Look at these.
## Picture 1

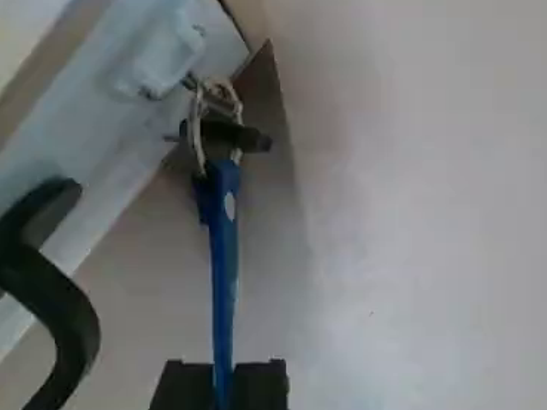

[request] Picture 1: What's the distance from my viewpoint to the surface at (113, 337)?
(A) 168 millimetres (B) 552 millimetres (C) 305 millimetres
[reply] (C) 305 millimetres
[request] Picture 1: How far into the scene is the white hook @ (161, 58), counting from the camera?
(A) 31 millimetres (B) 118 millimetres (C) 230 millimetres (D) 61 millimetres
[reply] (B) 118 millimetres
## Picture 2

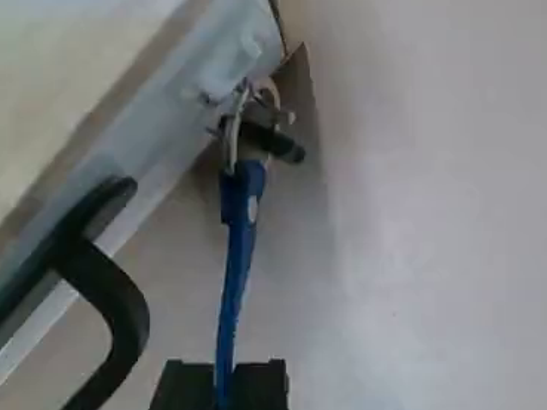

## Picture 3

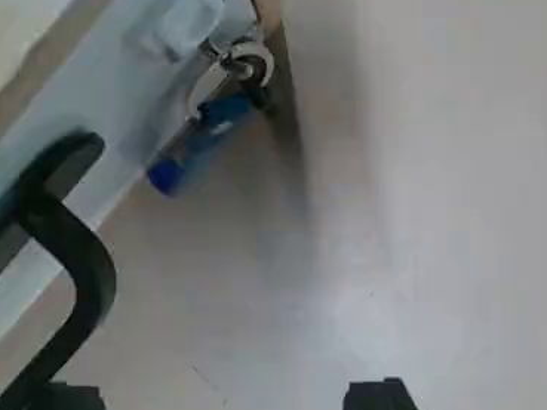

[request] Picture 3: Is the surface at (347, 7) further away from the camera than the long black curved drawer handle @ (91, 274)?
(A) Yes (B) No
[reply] (A) Yes
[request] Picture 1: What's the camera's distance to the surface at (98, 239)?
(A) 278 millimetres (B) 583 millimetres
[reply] (A) 278 millimetres
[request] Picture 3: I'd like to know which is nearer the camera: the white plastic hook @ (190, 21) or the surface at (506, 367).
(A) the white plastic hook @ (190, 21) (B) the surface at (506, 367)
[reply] (A) the white plastic hook @ (190, 21)
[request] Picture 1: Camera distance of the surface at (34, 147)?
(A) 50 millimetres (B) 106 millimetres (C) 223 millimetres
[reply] (B) 106 millimetres
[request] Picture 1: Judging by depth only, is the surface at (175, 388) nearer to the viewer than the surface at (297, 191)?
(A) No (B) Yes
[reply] (B) Yes
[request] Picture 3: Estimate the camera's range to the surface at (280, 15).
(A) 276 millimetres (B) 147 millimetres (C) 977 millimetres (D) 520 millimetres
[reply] (A) 276 millimetres
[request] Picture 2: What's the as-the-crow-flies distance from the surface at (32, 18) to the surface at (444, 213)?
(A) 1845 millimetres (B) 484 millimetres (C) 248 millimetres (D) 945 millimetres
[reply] (C) 248 millimetres
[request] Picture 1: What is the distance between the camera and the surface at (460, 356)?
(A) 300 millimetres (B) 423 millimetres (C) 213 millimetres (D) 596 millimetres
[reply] (A) 300 millimetres
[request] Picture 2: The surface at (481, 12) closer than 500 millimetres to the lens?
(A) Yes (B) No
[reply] (A) Yes
